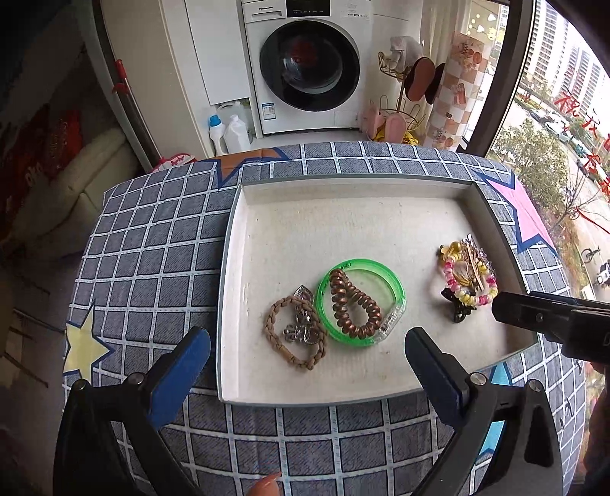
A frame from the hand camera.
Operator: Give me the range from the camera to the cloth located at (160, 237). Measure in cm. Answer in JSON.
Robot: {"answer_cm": 25.0}
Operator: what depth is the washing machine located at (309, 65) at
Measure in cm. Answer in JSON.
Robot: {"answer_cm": 79.5}
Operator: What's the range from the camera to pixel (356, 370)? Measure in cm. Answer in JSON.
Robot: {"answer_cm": 17.3}
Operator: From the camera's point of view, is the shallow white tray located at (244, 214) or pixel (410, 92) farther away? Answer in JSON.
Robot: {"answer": "pixel (410, 92)"}
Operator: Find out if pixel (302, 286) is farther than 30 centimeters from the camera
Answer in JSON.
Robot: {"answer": false}
